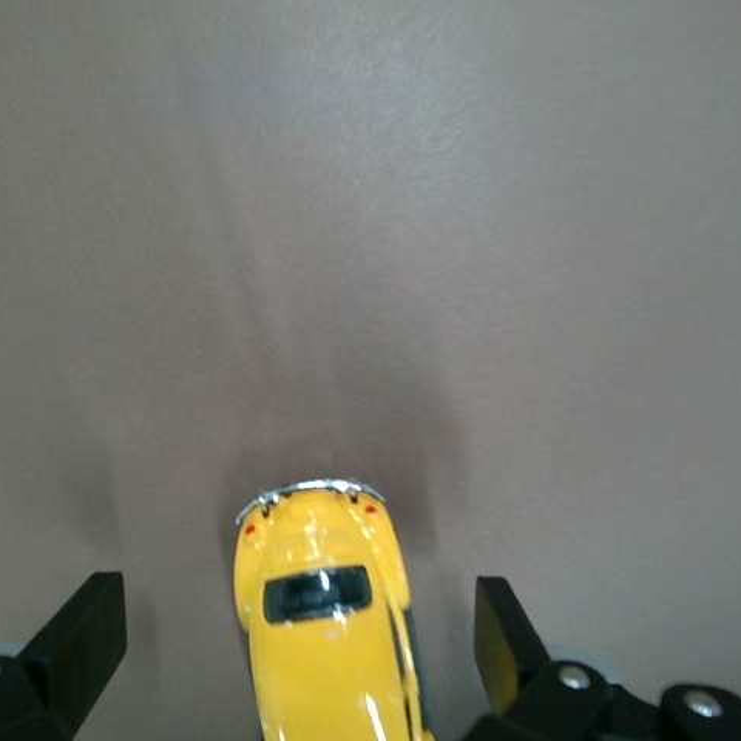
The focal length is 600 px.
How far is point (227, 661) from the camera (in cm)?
17.4
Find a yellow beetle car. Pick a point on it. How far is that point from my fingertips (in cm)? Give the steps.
Where the fingertips would meet: pixel (305, 590), depth ≈ 16.4 cm
Yellow beetle car: pixel (321, 587), depth ≈ 14.7 cm
Ahead = object depth − fingertip depth = 14.7 − 16.4 = -1.7 cm
Right of the fingertips ≈ 0.5 cm
Down from the fingertips ≈ -0.7 cm
Total distance = √(ahead² + right² + down²) = √((-1.7)² + 0.5² + (-0.7)²) = 1.9 cm
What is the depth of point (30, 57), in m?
0.17
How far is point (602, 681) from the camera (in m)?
0.10
